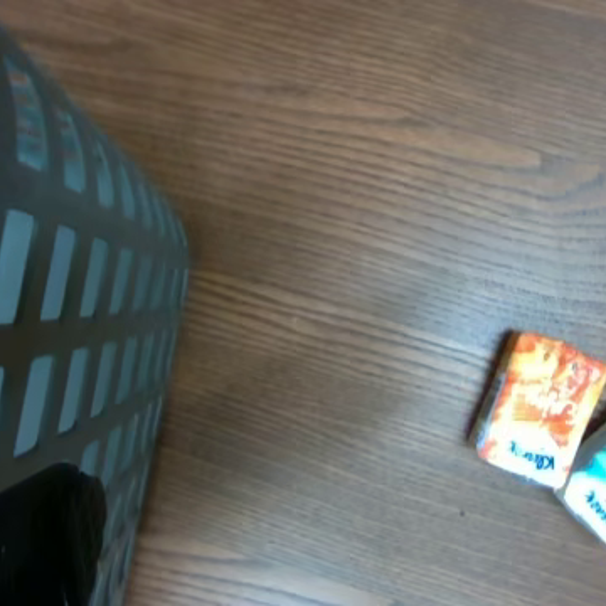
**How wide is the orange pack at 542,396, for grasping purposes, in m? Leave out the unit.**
0.054

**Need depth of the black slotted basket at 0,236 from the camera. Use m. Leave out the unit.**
0.118

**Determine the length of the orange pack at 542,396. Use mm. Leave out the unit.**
78

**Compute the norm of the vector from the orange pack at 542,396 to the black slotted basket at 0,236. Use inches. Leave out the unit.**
10.5

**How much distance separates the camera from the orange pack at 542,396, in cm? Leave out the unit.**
30.3

